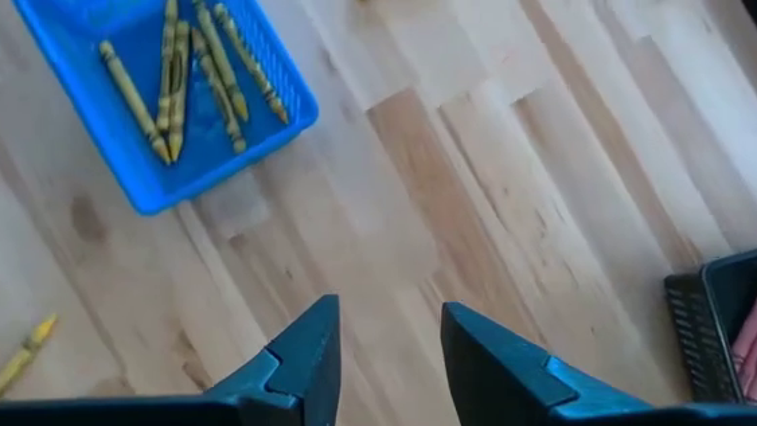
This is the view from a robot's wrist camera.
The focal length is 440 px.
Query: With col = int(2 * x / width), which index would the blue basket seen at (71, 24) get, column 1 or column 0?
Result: column 0
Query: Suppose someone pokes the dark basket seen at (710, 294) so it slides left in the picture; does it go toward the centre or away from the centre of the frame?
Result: toward the centre
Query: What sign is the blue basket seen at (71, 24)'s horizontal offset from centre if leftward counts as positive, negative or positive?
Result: positive
